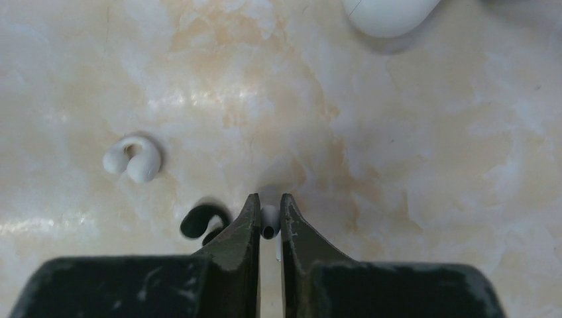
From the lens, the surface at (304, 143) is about 148 millimeters away.
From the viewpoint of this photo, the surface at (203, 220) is 152 millimeters away.
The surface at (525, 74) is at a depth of 136 millimeters.
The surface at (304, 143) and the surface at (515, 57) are 108 millimeters apart.
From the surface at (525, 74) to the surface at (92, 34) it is 211 millimeters.
